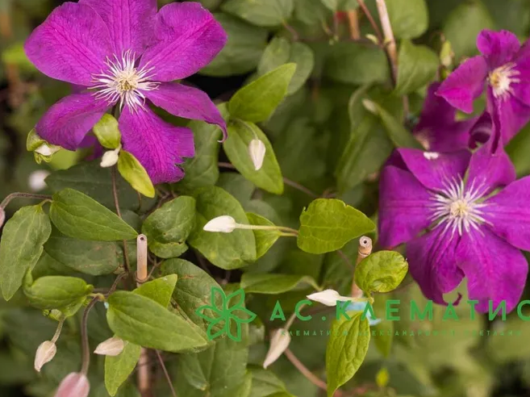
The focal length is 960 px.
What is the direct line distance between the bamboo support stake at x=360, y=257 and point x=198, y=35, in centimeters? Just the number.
14.4
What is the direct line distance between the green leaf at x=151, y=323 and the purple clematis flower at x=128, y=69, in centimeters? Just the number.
13.0
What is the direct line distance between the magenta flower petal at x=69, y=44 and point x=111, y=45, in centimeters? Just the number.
2.1
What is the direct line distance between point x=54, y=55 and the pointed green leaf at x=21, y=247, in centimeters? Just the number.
9.7
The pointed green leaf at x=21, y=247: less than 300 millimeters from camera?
no
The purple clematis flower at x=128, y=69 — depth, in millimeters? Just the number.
497
